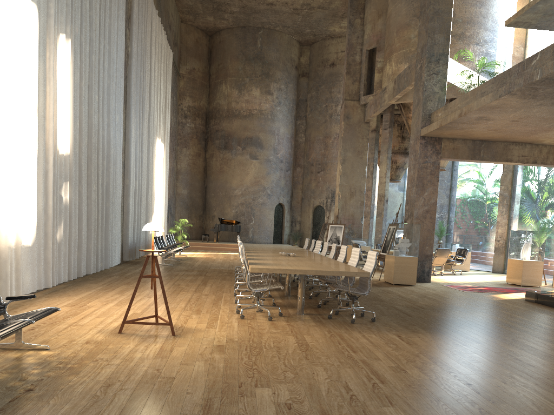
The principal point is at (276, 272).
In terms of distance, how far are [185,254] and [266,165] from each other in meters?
8.75

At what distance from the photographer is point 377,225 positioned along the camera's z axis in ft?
62.0

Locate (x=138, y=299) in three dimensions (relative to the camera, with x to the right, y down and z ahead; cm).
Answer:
(-229, 45, 786)

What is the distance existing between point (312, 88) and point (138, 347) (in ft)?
80.6

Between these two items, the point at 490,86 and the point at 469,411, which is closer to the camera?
the point at 469,411

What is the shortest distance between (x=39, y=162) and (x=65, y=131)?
1.30 metres

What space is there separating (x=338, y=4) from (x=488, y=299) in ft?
57.1

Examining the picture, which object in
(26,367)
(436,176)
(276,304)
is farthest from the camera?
(436,176)

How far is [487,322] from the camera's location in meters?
7.34

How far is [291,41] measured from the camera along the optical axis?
2565cm

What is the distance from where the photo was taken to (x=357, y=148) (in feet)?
63.2

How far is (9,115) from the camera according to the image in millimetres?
6338

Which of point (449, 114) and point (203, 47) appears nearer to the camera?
point (449, 114)

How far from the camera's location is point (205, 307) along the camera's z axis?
7.42 meters

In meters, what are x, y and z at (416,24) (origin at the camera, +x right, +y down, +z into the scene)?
(4.56, -8.06, 15.49)

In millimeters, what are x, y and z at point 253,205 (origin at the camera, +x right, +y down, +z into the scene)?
(-1265, -3585, 25547)

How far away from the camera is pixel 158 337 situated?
5.35 m

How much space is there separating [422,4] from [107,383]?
13.0 meters

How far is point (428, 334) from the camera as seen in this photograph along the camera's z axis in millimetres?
6243

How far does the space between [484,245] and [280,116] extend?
66.8 ft

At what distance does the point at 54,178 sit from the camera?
8051mm

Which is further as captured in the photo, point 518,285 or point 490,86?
point 518,285

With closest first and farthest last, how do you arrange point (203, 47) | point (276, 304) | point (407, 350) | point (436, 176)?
point (407, 350), point (276, 304), point (436, 176), point (203, 47)
